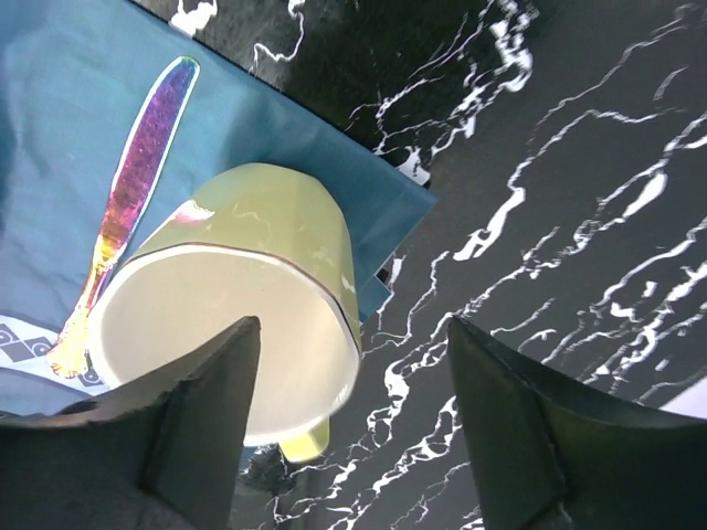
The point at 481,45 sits 8 inches from the camera.
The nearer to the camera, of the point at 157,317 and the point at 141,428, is the point at 141,428.
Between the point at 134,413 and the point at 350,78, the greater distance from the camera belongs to the point at 350,78.
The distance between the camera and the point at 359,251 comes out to 10 inches.
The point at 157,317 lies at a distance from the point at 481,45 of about 7 inches.
